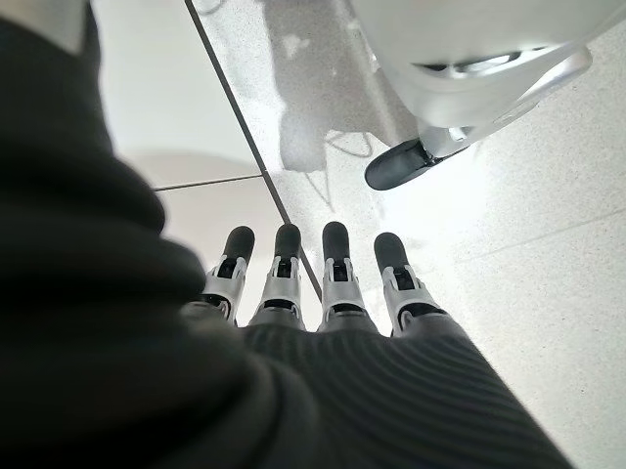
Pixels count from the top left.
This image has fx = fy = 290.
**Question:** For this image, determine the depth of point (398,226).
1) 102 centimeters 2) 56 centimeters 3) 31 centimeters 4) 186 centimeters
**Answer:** 2

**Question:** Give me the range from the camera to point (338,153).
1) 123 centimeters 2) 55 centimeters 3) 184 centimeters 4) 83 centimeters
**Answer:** 2

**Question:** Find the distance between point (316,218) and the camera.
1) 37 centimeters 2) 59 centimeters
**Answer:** 2

